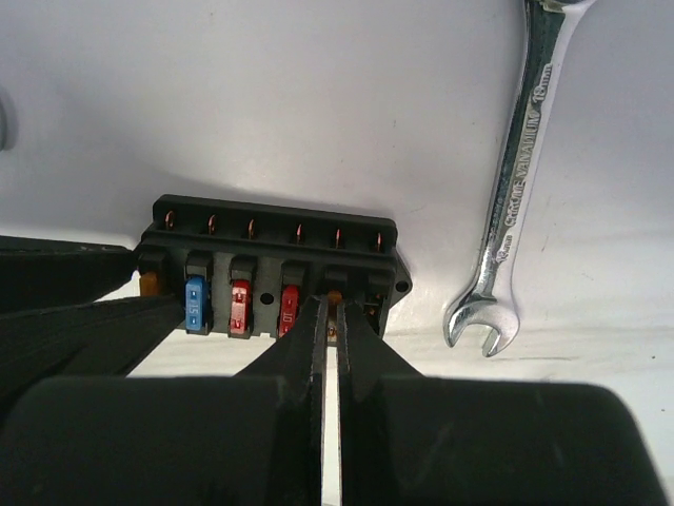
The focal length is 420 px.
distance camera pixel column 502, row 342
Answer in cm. About 19.0cm
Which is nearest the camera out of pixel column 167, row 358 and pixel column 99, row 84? Pixel column 99, row 84
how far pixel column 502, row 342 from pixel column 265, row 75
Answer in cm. About 15.1cm
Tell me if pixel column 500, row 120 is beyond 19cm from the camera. No
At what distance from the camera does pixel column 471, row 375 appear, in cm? About 20.6cm
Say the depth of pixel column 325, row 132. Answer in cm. About 15.2cm
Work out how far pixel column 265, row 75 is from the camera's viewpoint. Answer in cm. About 14.3cm
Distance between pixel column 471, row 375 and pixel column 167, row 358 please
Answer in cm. About 14.9cm
